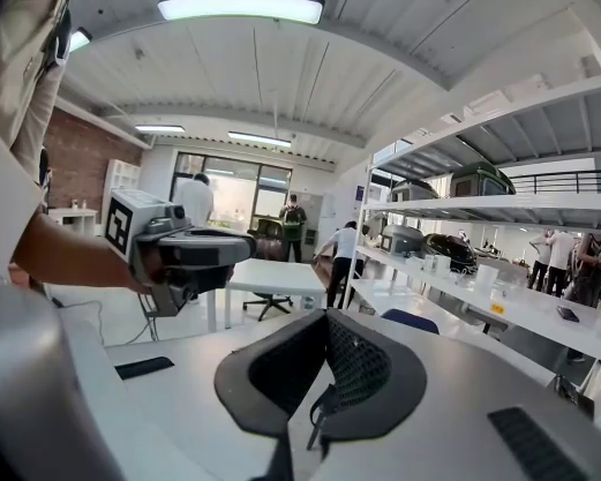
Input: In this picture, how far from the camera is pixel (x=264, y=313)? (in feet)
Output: 6.4 ft.
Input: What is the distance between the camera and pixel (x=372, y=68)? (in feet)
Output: 4.0 ft.
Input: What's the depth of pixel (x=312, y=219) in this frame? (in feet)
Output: 15.3 ft.
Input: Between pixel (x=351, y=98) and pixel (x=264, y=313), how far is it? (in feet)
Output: 9.6 ft.
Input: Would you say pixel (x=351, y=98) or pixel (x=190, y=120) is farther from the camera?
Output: Pixel (x=190, y=120).
